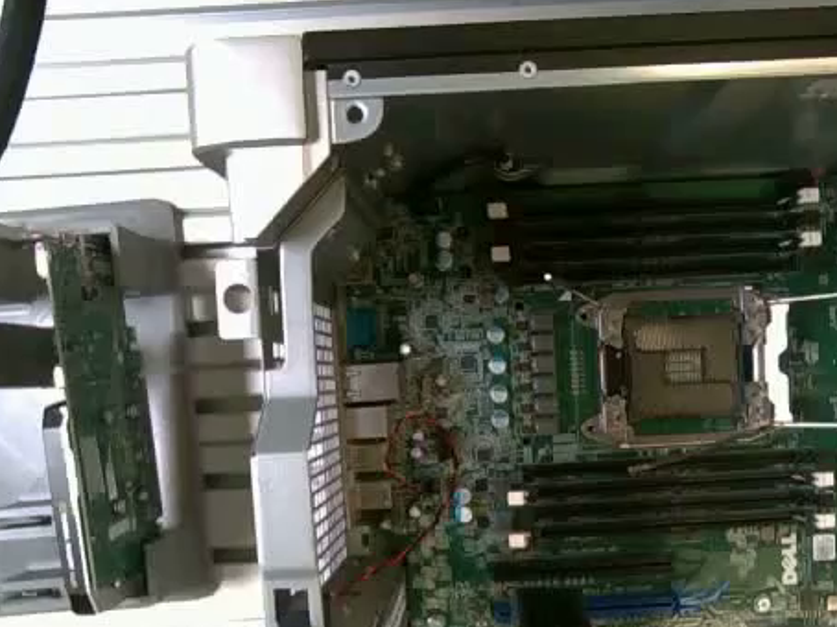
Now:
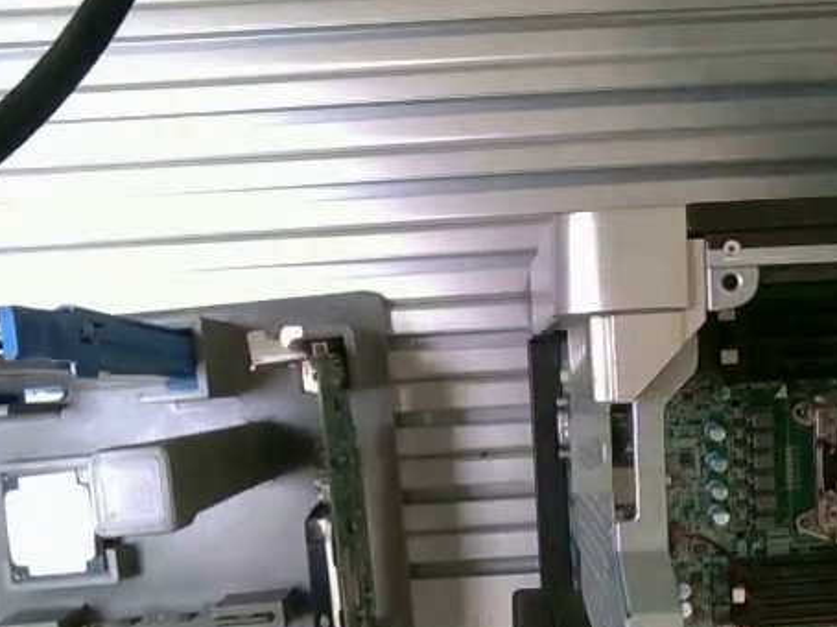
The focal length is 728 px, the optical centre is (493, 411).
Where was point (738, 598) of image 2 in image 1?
[514, 501]
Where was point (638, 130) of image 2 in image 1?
hidden
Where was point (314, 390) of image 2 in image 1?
[44, 273]
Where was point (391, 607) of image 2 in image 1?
[182, 516]
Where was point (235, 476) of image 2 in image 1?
out of view
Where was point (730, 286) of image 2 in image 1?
[355, 118]
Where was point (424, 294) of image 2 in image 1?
[218, 203]
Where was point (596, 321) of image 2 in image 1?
[230, 159]
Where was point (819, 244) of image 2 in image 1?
[442, 74]
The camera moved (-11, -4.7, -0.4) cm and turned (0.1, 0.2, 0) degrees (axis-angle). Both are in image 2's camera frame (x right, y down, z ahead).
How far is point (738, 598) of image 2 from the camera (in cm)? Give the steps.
Match in image 1: (514, 501)
Lens distortion: small
Without the rotation = (514, 501) rotated by (-0.1, -0.2, 0) degrees = (511, 502)
Disparity in x = 511 - 738 = -227 px
Pixels from centre = 511 - 493 = 18 px
Depth = (focal length × move right - pixels from centre × move ahead) / disparity = (728 × (-11) - 18 × (-0.4)) / (-227) = (-8008 - (-7.2)) / (-227) = -8000.8 / (-227) = 35.2 cm
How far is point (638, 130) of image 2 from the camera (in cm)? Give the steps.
Match in image 1: hidden, so can't triangulate
Depth by eye ≈ 37.6 cm
